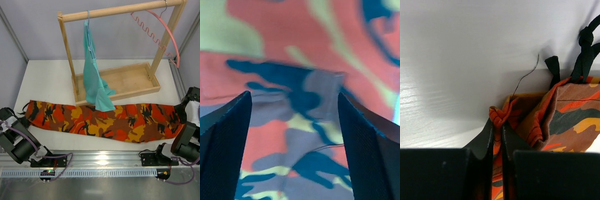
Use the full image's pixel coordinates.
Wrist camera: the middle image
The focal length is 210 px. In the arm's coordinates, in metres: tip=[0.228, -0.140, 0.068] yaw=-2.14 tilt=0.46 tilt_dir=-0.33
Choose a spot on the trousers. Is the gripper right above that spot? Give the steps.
Trousers: pixel (302, 49)
Where the gripper would land: (295, 81)
Offset right in the picture ≈ 0.006 m
Offset up in the picture ≈ 0.028 m
Picture right, in the arm's axes = (cos(yaw), sin(yaw)) = (cos(-2.14), sin(-2.14)) = (-0.539, -0.842)
Picture up, in the arm's axes = (-sin(yaw), cos(yaw)) = (0.842, -0.539)
Move = offset right × picture right + offset up × picture up = 0.006 × (-0.539, -0.842) + 0.028 × (0.842, -0.539) = (0.020, -0.020) m
Target = tip + move = (0.228, -0.140) + (0.020, -0.020) = (0.248, -0.160) m
Distance to move = √(0.020² + (-0.020)²) = 0.028 m
Lined up (within 0.02 m)? 0.028 ≥ 0.02, so no
